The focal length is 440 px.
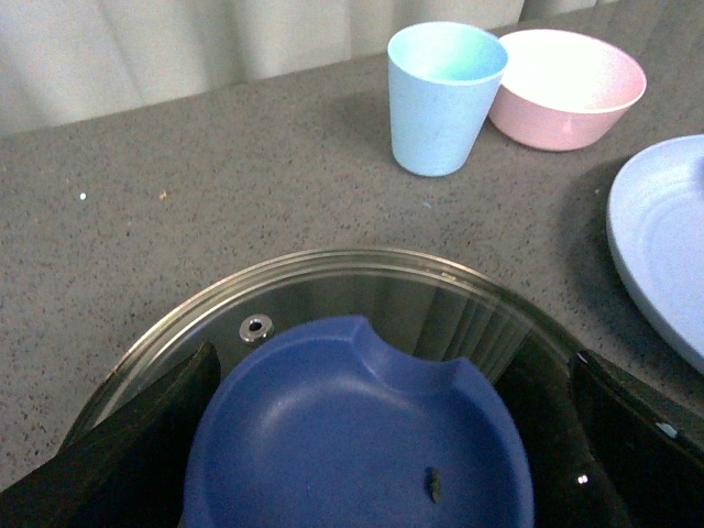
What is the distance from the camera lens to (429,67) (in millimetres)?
312

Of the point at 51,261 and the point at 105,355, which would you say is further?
the point at 51,261

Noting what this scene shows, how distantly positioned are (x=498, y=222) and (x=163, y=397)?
262 mm

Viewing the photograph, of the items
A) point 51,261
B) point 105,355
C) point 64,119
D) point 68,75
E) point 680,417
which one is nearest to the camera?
point 680,417

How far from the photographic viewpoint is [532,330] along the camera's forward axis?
0.472ft

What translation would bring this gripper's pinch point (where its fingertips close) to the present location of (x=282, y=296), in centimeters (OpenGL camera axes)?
(-3.3, 1.2, -5.1)

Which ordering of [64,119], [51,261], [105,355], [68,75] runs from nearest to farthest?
[105,355] < [51,261] < [68,75] < [64,119]

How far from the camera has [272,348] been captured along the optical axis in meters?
0.087

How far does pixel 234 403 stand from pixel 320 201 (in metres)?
0.234

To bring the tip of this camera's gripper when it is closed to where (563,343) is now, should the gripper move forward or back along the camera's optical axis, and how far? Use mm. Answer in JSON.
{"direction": "forward", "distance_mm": 37}

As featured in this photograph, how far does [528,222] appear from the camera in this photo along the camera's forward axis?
0.978 ft

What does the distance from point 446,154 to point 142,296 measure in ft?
0.704

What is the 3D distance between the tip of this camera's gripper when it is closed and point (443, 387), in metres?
0.018

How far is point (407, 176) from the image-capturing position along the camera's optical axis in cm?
32.5

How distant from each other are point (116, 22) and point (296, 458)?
36.2cm

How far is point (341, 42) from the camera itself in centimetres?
41.8

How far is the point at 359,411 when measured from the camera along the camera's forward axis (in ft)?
0.287

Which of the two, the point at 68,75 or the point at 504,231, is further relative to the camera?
the point at 68,75

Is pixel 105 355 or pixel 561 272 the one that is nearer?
pixel 105 355

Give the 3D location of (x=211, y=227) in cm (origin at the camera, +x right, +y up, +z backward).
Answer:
(-9.1, 2.9, -28.8)

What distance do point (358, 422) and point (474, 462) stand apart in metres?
0.023

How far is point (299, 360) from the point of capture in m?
0.089

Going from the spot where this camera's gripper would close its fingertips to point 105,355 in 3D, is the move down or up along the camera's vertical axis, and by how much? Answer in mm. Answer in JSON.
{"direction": "down", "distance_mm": 23}

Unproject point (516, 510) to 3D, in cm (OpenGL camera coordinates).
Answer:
(2.6, -3.8, -7.0)

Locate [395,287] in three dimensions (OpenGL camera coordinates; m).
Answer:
(0.016, -0.006, -0.161)

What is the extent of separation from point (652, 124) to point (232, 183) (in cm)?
35.6

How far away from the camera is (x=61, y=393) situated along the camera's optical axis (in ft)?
0.709
